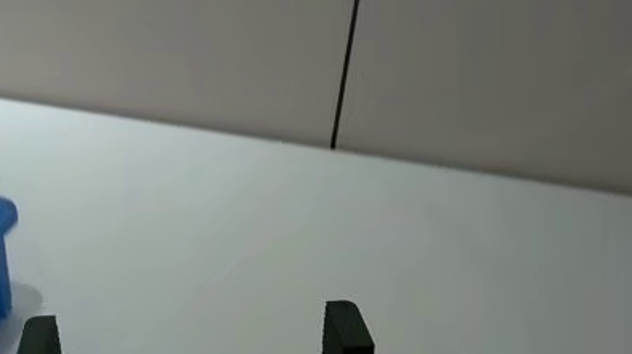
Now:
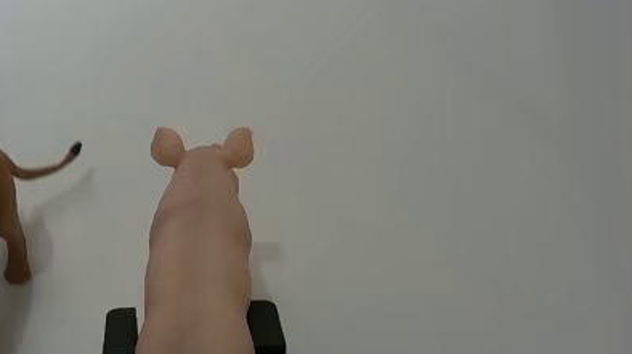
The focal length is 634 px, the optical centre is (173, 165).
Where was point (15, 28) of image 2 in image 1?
[89, 286]
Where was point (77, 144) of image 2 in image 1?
out of view
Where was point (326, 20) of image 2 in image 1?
hidden
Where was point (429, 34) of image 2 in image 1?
[426, 336]
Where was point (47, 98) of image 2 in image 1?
out of view
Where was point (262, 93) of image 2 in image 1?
out of view
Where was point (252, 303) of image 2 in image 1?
out of view
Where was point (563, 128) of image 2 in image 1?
out of view
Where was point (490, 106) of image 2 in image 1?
out of view
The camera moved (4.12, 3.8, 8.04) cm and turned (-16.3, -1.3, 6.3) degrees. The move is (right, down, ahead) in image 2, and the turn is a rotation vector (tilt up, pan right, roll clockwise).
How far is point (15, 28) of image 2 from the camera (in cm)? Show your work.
In image 1: (89, 286)
Lens distortion: small
Corrected for the turn = (89, 286) rotated by (16.3, 1.3, -6.3) degrees = (108, 112)
Shift in x = 108 - 15 = 93 px
Pixels from centre = 108 - 173 = -65 px
Depth = (focal length · move right - pixels from centre · move ahead) / shift = (634 · 4.12 - (-65) · 8.04) / 93 = (2612.08 - (-522.6)) / 93 = 3134.68 / 93 = 33.7 cm
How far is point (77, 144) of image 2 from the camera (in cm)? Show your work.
In image 1: out of view, so can't triangulate
Depth ≈ 25.9 cm
